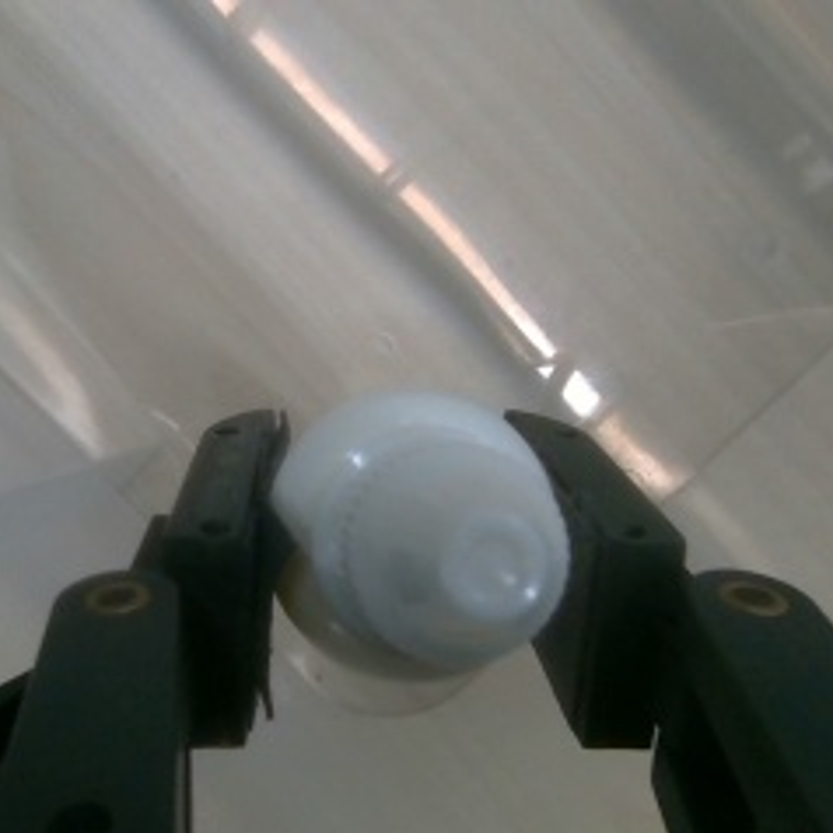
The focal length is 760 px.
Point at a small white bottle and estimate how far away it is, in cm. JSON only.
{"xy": [425, 582], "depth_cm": 7.1}
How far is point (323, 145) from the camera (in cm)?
17.5
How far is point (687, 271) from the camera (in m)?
0.176
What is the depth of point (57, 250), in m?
0.177
